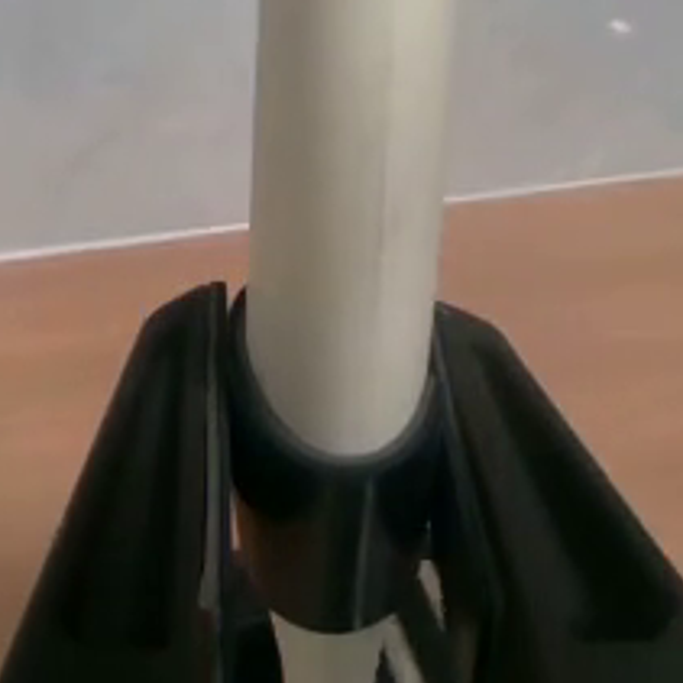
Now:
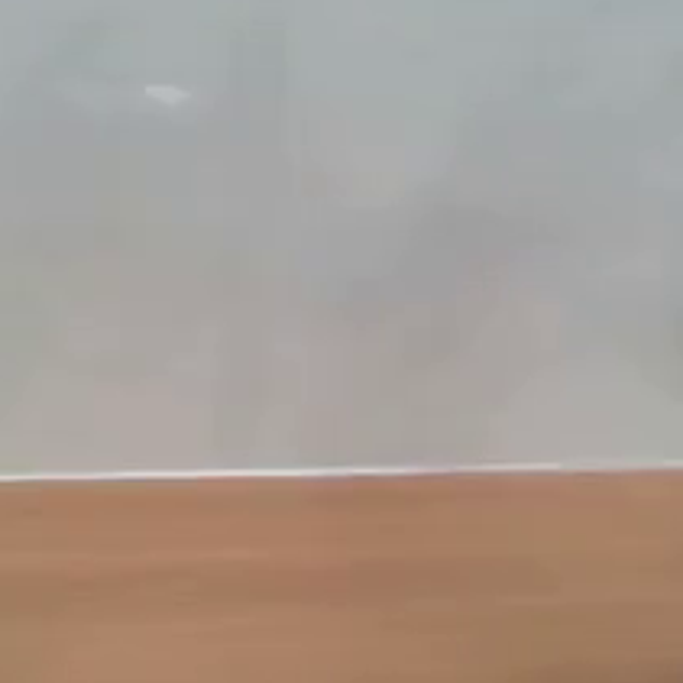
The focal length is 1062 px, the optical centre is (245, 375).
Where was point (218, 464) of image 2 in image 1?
out of view
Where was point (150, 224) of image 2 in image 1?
out of view
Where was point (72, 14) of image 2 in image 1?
out of view
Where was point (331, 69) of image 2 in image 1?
out of view
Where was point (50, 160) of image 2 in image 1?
out of view
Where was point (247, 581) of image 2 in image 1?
out of view
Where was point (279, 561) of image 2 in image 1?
out of view
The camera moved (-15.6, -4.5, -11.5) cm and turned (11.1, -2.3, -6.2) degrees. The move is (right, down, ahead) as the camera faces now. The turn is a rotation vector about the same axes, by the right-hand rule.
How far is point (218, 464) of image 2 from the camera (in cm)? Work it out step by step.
Match in image 1: out of view, so can't triangulate
Depth by eye ≈ 83.2 cm
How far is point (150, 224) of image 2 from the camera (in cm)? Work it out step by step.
Match in image 1: out of view, so can't triangulate
Depth by eye ≈ 71.6 cm
